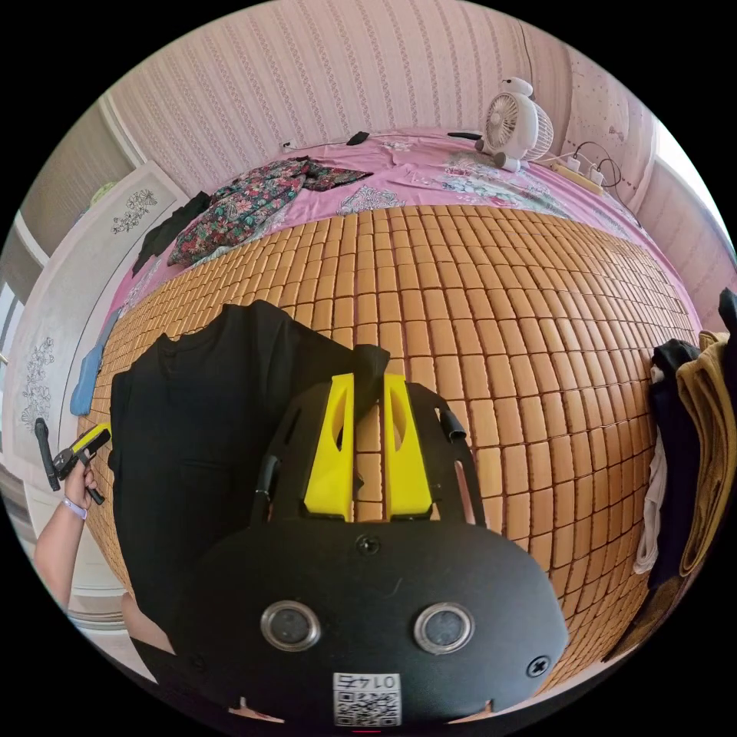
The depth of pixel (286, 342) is 212 millimeters.
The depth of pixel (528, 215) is 249 millimeters.
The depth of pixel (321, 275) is 253 millimeters.
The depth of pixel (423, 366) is 186 millimeters.
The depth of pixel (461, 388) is 174 millimeters.
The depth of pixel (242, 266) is 310 millimeters.
